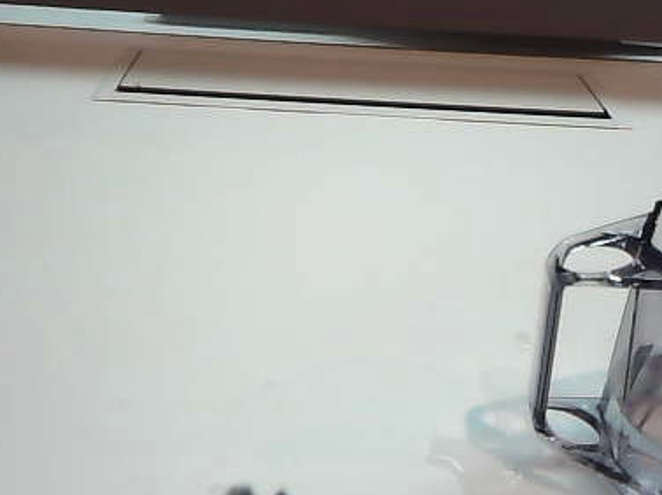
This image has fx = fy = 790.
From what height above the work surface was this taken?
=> Roughly 23.4 centimetres.
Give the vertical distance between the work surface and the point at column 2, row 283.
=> Roughly 0.0 centimetres.
